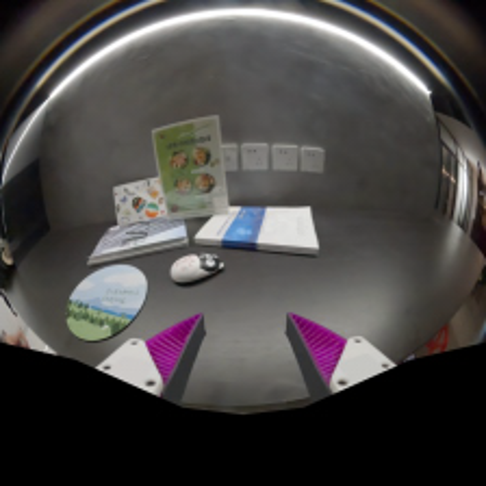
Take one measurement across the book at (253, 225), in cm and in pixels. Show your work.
Physical size ≈ 30.0 cm
Edge pixels: (206, 222), (314, 231)
Apparent size = √((314 - 206)² + (231 - 222)²) = 108 px
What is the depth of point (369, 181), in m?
0.627
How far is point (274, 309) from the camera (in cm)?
28.8
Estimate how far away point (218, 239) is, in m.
0.455
